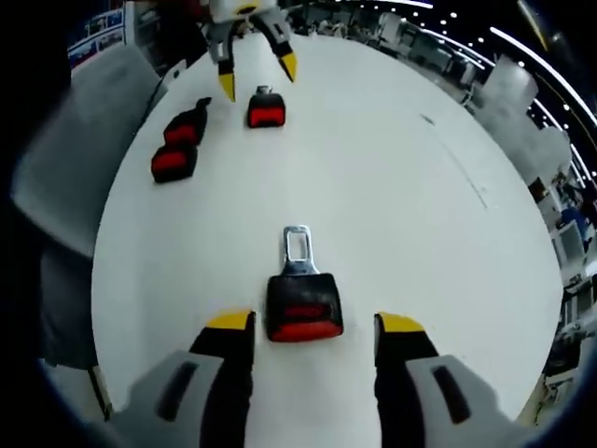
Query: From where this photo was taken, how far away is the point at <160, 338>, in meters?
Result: I'd say 0.113 meters.
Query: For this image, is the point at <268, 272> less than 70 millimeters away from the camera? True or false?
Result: false
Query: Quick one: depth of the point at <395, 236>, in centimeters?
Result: That's 18.6 centimeters.
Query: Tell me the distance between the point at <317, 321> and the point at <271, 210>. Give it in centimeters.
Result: They're about 10.7 centimeters apart.
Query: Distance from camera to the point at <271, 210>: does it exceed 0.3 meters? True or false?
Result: false
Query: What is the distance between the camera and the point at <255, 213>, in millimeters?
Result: Its depth is about 178 millimeters.
